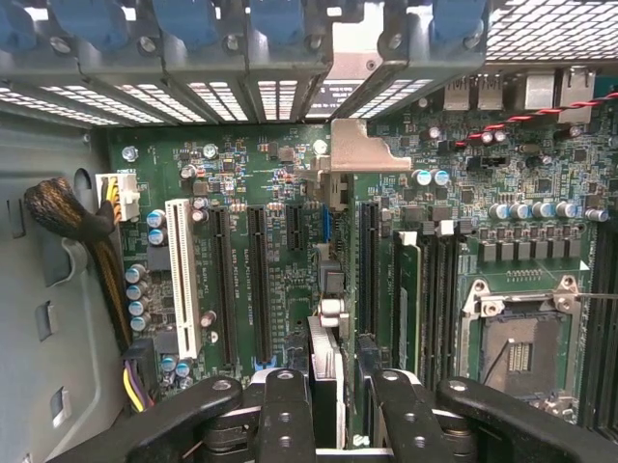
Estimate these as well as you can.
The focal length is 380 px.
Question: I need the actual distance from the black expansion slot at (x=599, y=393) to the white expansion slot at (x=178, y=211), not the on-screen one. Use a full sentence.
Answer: A string stretched from the black expansion slot at (x=599, y=393) to the white expansion slot at (x=178, y=211) would measure 28.1 centimetres.

